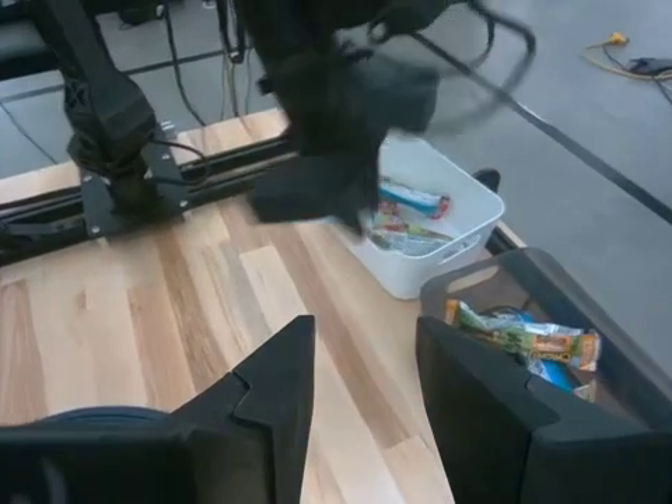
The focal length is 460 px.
What's the distance to the white bin at pixel 427,209 from the camera position? Measure in centimeters. Tell me briefly.
Answer:
I'd estimate 55.0 cm.
Judging by depth only, is pixel 570,417 nearer to the viewer than the dark bin at pixel 532,336? Reply YES or NO.
Answer:
YES.
Checking: how far is pixel 290,254 from the white bin at pixel 427,209? Measure in centimeters. Tell me briefly.
Answer:
roughly 17.3 cm
Of pixel 290,254 and pixel 11,128, which is a longer way from the camera? Tell me briefly.
Answer:
Pixel 11,128 is farther.
Of pixel 149,231 and pixel 433,284, which is a longer way from the camera? Tell me briefly.
Answer:
Pixel 149,231, it's more distant.
